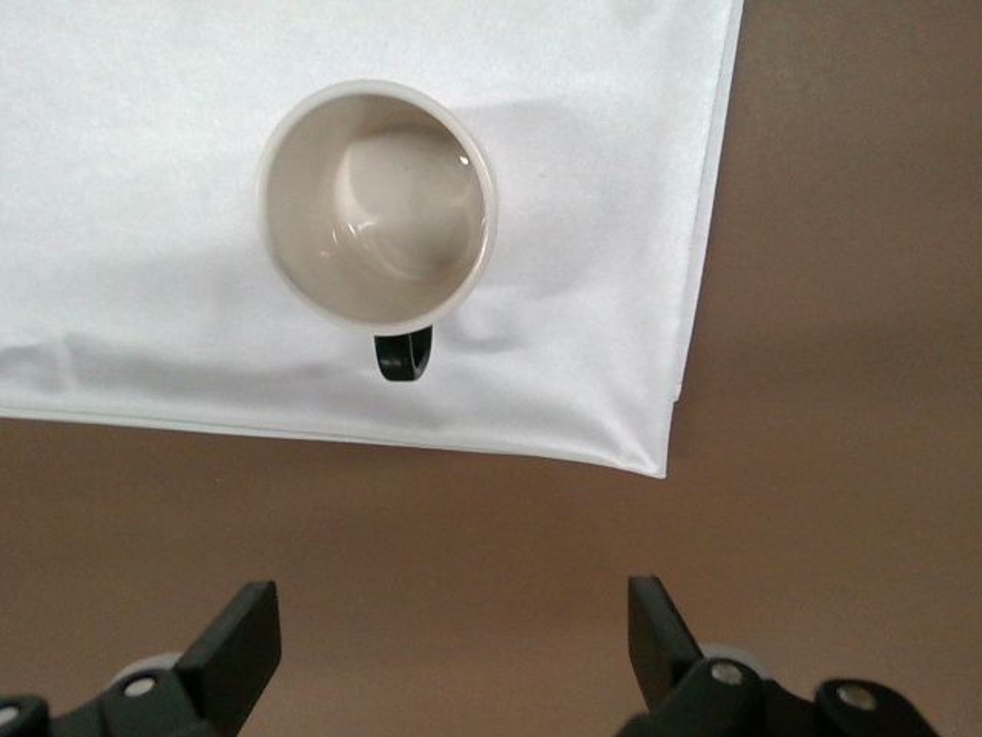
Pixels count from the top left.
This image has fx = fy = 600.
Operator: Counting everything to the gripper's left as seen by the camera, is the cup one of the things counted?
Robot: Yes
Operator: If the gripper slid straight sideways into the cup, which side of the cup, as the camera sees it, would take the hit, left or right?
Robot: Right
